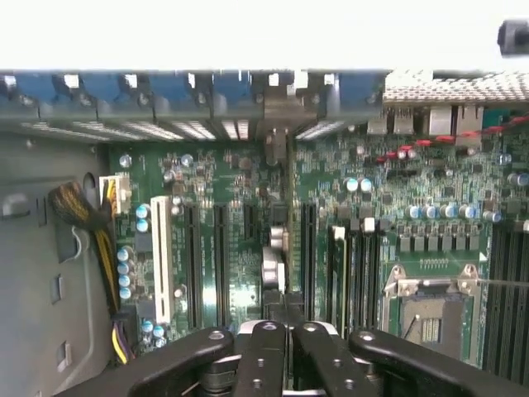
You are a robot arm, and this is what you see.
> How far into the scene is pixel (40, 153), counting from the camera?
Roughly 157 mm.
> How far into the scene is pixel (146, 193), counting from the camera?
Roughly 225 mm.
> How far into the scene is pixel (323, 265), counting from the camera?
Roughly 236 mm.
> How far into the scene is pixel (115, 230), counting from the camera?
Roughly 226 mm.
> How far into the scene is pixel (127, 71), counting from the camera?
Roughly 75 mm.
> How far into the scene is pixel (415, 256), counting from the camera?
Roughly 239 mm.
